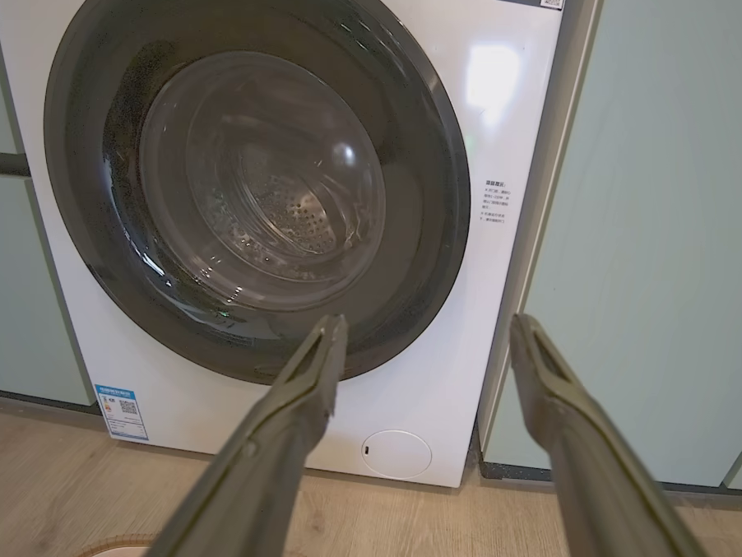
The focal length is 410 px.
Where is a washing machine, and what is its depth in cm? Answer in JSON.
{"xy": [277, 111], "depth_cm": 45.7}
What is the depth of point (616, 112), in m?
0.444
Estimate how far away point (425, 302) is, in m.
0.483
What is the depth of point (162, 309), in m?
0.521
